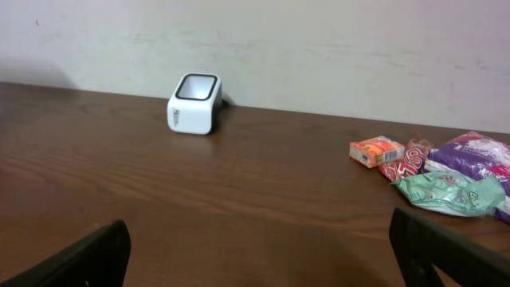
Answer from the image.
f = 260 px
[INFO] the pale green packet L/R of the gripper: right
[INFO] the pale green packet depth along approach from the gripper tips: 213 mm
